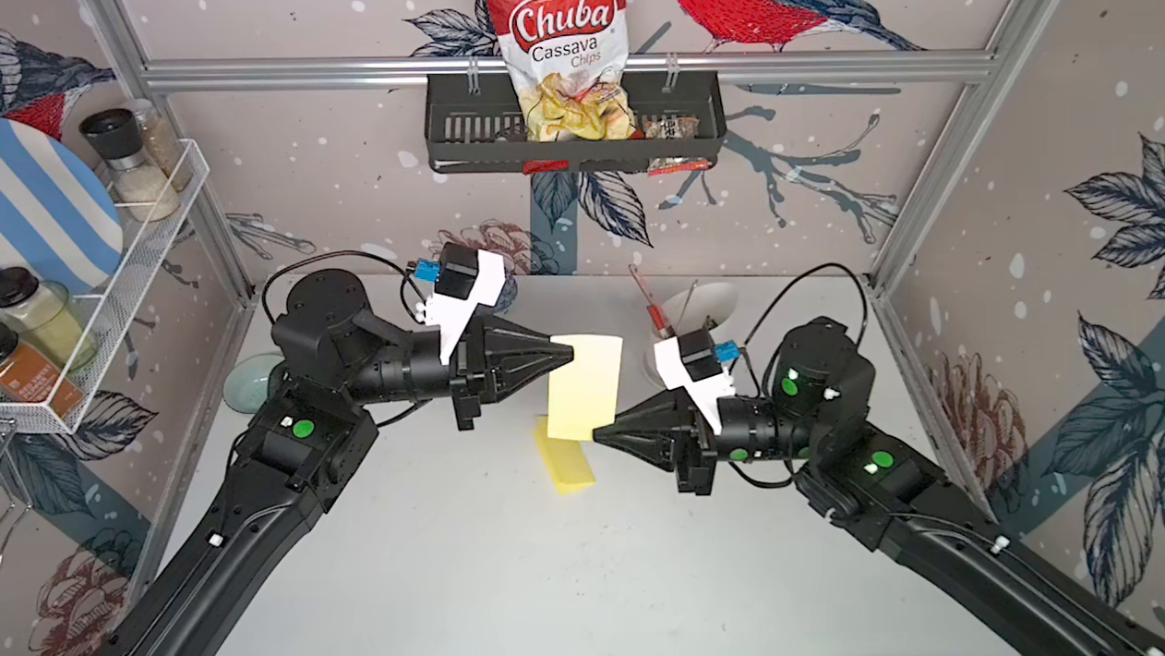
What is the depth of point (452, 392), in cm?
51.9
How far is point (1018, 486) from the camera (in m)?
0.947
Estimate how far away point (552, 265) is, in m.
1.260
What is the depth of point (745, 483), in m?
0.649
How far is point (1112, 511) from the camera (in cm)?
79.4
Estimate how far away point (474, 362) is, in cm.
52.0
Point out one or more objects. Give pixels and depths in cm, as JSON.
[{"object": "black cap salt shaker", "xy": [148, 198], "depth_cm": 84.7}]
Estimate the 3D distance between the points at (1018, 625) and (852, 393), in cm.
18.4
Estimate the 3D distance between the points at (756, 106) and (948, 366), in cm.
52.7
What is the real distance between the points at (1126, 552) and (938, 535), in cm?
50.2
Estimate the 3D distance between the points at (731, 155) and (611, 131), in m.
0.310
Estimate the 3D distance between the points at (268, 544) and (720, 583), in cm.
59.5
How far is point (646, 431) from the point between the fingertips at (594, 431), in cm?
5.2
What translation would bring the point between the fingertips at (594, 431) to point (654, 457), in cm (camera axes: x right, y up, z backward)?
5.4, -2.3, 0.4
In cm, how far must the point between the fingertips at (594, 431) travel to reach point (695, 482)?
9.9
